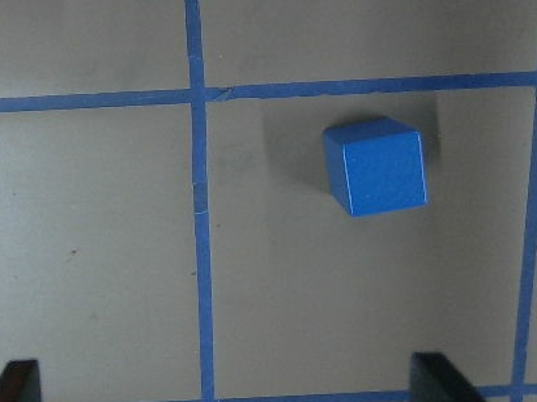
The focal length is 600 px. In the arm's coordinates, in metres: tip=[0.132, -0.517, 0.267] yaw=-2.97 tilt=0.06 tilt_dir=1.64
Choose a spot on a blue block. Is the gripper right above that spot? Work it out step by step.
Blue block: pixel (375, 157)
Where the gripper would land: (196, 177)
Gap right in the picture ≈ 0.110 m
Gap up in the picture ≈ 0.020 m
Picture right, in the arm's axes = (cos(yaw), sin(yaw)) = (cos(-2.97), sin(-2.97)) = (-0.985, -0.171)
Picture up, in the arm's axes = (-sin(yaw), cos(yaw)) = (0.171, -0.985)
Move = gap right · picture right + gap up · picture up = 0.110 · (-0.985, -0.171) + 0.020 · (0.171, -0.985) = (-0.105, -0.039) m
New position = tip + move = (0.132, -0.517) + (-0.105, -0.039) = (0.027, -0.556) m
Length of the move = √((-0.105)² + (-0.039)²) = 0.112 m
Lined up (within 0.02 m)? 0.112 ≥ 0.02, so no
